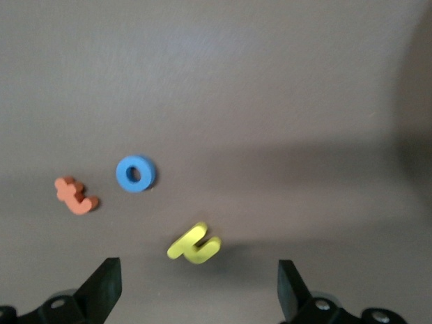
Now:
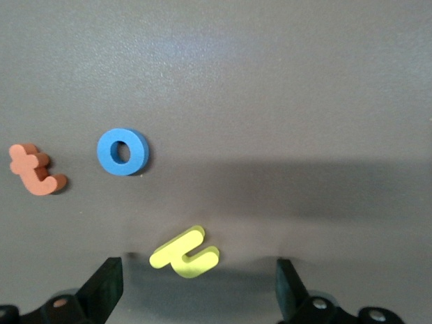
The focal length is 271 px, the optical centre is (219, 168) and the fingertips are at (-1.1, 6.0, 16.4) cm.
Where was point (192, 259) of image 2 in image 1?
[200, 248]
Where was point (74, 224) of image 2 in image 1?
[108, 232]
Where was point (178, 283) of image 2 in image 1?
[192, 268]
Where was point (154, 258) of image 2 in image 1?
[170, 251]
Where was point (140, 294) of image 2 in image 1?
[165, 280]
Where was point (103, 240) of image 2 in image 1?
[131, 242]
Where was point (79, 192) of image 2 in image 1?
[109, 208]
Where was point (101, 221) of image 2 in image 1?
[127, 228]
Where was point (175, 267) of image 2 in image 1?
[187, 257]
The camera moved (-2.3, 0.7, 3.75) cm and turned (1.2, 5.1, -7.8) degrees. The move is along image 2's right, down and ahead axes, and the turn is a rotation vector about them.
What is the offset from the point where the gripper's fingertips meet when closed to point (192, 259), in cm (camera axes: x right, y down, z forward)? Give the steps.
In image 1: (200, 248)
Lens distortion: small
Corrected for the turn = (200, 248) rotated by (-1.2, -5.1, 7.8) degrees = (164, 250)
Shift in x = 164 - 192 = -28 px
Pixels from centre = 164 - 219 = -55 px
Depth = (focal length · move right - pixels from centre · move ahead) / shift = (271 · (-2.3) - (-55) · 3.75) / (-28) = (-623.3 - (-206.25)) / (-28) = -417.05 / (-28) = 14.9 cm
Right of the camera = (x - centre x) · depth / focal length = (192 - 219) · 14.9 / 271 = -1.5 cm
Down from the camera = (y - centre y) · depth / focal length = (259 - 168) · 14.9 / 271 = 5.0 cm
From the fingertips = (right, down, depth) - fingertips = (-1.5, 5.0, 14.9) - (-1.1, 6.0, 16.4) = (-0.4, -1.0, -1.5) cm
Between the fingers? maybe
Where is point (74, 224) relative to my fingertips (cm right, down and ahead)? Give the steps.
In image 1: (108, 232)
Lens distortion: small
Corrected for the turn = (108, 232) rotated by (-1.2, -5.1, 7.8) degrees = (70, 223)
Shift in x = 70 - 74 = -4 px, too small to triangulate
Depth ≈ 15.4 cm
Right of the camera = (x - centre x) · depth / focal length = (74 - 219) · 15.4 / 271 = -8.2 cm
Down from the camera = (y - centre y) · depth / focal length = (224 - 168) · 15.4 / 271 = 3.2 cm
From the fingertips = (right, down, depth) - fingertips = (-8.2, 3.2, 15.4) - (-1.1, 6.0, 16.4) = (-7.1, -2.8, -1.0) cm
Between the fingers? no
